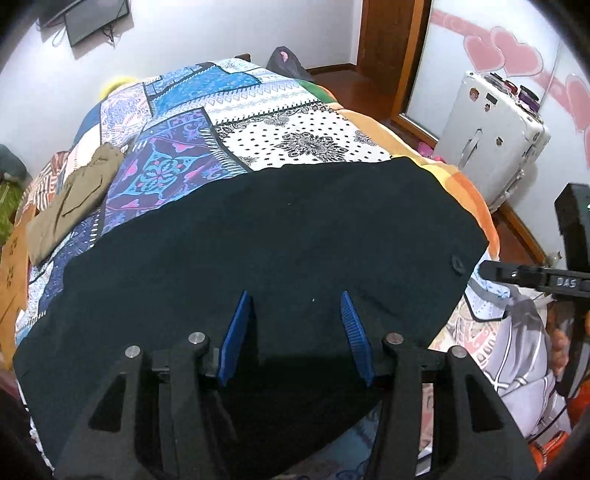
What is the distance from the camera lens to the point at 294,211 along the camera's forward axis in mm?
168

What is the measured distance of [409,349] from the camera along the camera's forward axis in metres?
0.064

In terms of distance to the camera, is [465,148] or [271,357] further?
[465,148]

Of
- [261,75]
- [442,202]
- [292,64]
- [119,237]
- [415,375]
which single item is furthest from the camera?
[292,64]

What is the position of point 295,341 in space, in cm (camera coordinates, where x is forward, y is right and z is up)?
(10.9, 0.0, -5.4)

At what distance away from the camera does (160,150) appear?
11.66 inches

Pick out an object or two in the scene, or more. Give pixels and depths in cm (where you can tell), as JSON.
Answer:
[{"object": "round button", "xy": [457, 263], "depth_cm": 14.9}, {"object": "folded khaki garment", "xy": [74, 199]}, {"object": "TV", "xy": [96, 18]}, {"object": "white suitcase", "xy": [490, 136]}]

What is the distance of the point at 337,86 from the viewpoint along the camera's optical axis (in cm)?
160.6

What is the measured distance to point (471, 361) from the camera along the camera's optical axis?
5.2cm

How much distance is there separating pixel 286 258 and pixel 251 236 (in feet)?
0.098

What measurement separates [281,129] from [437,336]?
35.5 centimetres

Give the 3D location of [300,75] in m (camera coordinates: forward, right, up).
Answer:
(1.307, 0.033, 1.145)

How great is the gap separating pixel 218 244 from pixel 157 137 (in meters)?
0.298

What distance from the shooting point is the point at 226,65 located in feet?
1.621

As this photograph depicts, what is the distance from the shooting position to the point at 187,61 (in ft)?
3.443

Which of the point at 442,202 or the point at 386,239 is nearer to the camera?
the point at 386,239

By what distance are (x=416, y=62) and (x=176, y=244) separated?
4.668ft

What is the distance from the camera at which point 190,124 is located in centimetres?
32.7
